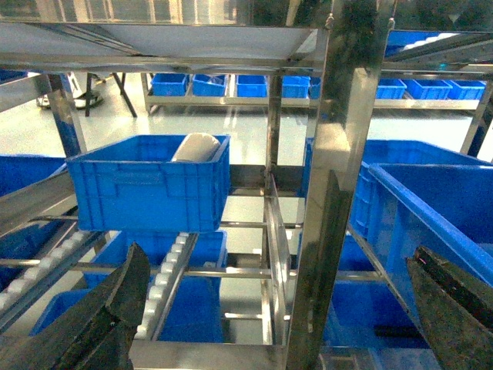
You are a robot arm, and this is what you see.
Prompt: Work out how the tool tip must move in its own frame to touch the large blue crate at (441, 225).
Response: Right: 0.216 m, then down: 0.152 m, then forward: 0.222 m.

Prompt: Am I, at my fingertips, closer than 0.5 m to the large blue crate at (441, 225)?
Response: Yes.

